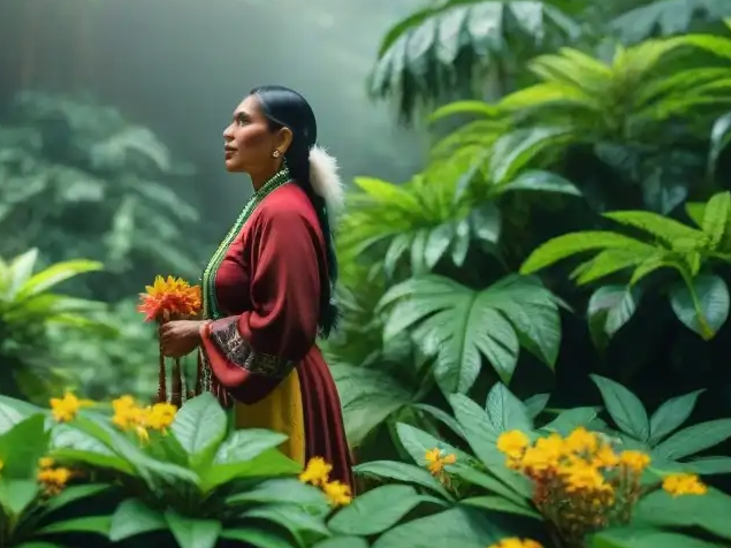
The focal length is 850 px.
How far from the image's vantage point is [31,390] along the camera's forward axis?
10.4 feet

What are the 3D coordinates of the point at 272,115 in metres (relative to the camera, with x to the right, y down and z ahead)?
(-0.20, -0.34, 1.79)

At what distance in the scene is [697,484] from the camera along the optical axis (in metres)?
1.43

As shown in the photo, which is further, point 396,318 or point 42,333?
point 42,333

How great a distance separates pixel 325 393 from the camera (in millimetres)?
1856

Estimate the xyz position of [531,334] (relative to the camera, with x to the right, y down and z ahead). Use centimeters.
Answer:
(44, 16, 235)

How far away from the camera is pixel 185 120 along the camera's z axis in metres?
8.65

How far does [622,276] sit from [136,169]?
526cm

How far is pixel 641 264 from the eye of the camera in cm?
227

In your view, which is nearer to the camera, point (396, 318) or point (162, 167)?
point (396, 318)

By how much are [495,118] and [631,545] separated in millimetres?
2284

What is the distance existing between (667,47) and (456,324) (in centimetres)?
129

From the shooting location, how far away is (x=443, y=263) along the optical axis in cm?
280

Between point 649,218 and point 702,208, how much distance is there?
0.22 m

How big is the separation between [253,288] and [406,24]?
2.13 meters

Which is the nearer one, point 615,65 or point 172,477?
point 172,477

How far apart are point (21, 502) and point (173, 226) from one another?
18.3 feet

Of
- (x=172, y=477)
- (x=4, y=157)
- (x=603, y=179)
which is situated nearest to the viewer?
(x=172, y=477)

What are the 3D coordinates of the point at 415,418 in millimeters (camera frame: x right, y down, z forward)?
(134, 400, 2422)

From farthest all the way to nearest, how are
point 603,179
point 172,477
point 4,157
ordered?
point 4,157 → point 603,179 → point 172,477

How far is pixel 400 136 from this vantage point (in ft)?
32.4

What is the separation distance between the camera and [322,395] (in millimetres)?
1847

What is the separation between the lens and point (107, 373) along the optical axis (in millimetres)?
4558
